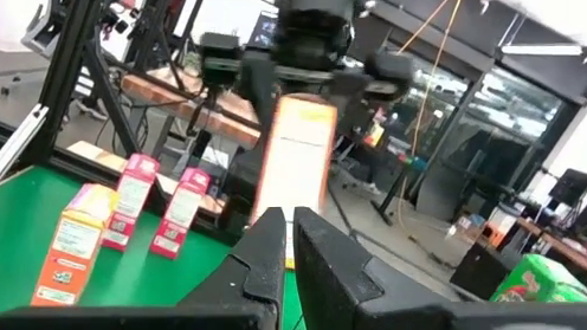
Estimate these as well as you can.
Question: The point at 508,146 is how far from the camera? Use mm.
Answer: 4662 millimeters

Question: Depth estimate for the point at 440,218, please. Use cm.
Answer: 488.3 centimeters

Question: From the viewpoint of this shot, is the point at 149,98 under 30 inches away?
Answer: no

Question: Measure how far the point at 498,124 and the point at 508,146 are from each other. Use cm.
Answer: 28.4 centimeters

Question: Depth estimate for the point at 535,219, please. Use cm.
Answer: 374.8 centimeters

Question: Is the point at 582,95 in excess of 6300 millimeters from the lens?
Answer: no

